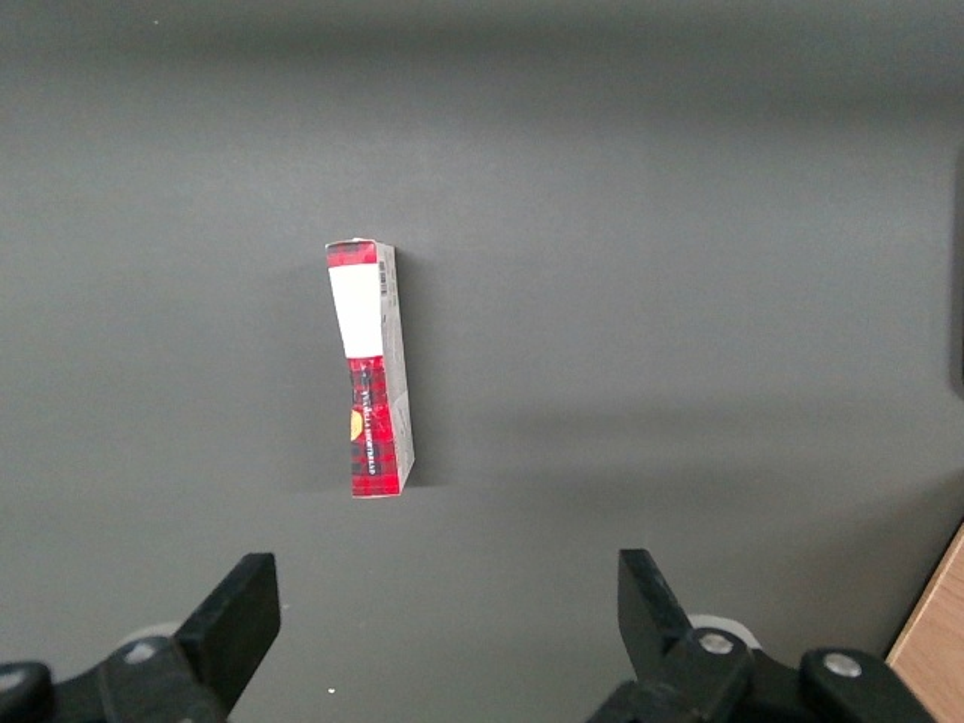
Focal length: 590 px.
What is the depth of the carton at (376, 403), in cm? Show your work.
Actual size: about 21.9 cm
Opposite edges: (358, 238), (387, 495)
Size in the image = sqrt((387 - 358)^2 + (495 - 238)^2) = 259 px
Distance = focal length * actual size / size in the image = 590 * 21.9 / 259 = 49.9 cm
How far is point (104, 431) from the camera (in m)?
0.547
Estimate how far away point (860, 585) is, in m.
0.581
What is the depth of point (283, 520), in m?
0.564
